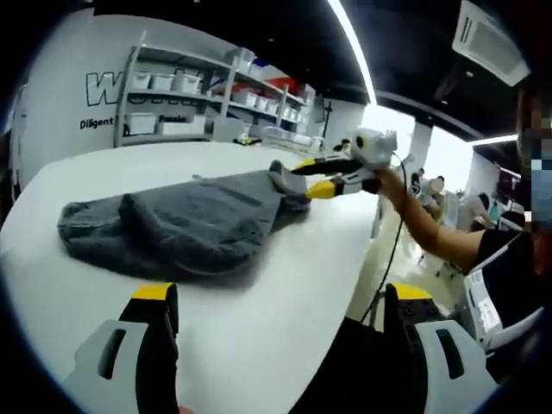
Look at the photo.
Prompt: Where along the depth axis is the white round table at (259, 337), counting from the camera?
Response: 0.12 m

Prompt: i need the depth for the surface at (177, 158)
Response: 0.61 m

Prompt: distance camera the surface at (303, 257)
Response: 0.24 m

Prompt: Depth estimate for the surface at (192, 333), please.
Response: 0.11 m

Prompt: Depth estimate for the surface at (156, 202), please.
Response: 0.27 m

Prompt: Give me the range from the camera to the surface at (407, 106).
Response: 4.03 m

